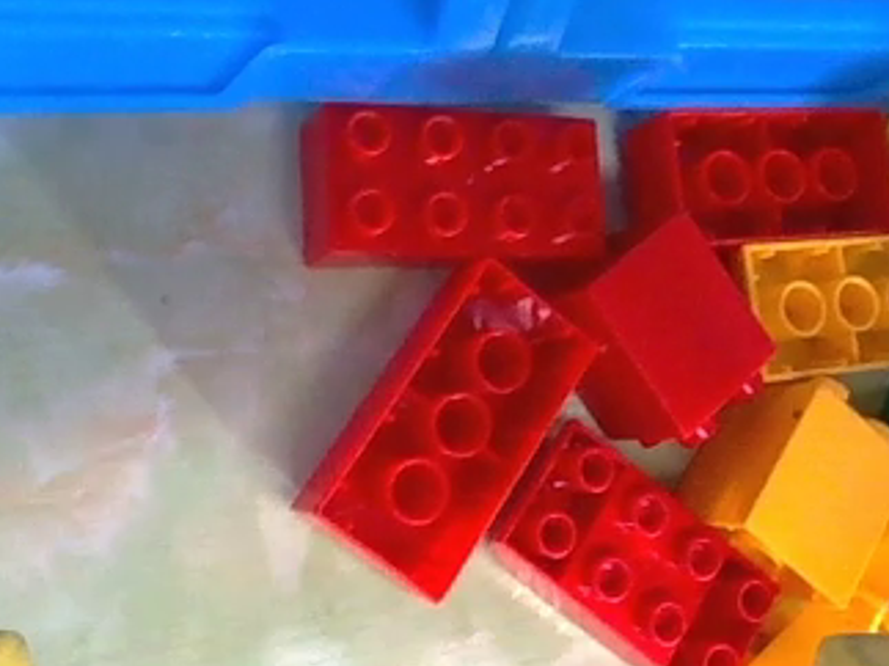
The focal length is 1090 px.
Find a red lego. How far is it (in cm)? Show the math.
Pixel: (416, 477)
Edges: (366, 553), (535, 299)
Size in the image = sqrt((535 - 366)**2 + (553 - 299)**2) = 305 px
Actual size ~ 6.3 cm
Distance from the camera = focal length * actual size / size in the image = 1090 * 6.3 / 305 = 22.5 cm
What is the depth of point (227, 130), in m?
0.232
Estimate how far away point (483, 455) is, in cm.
22.2
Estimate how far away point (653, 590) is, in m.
0.231
